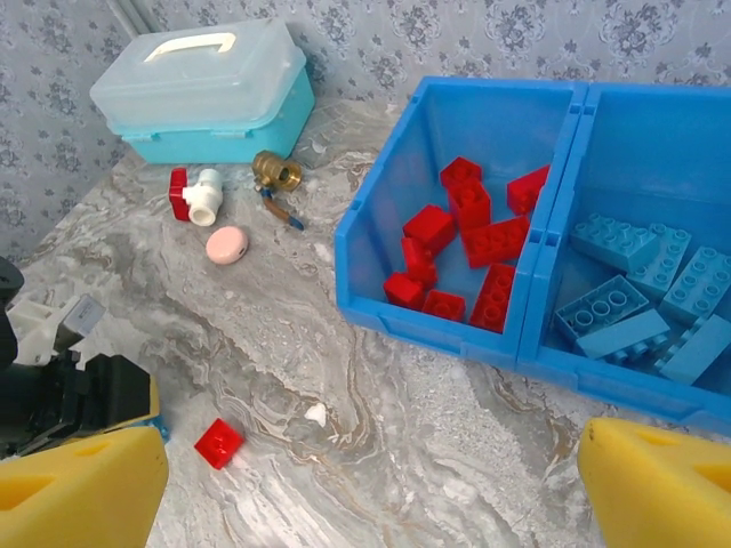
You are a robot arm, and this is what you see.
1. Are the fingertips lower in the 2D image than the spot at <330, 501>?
no
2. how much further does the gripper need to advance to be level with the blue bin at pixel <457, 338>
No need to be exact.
22 cm
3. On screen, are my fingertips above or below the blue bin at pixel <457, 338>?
below
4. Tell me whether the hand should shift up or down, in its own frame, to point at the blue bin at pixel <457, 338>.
down
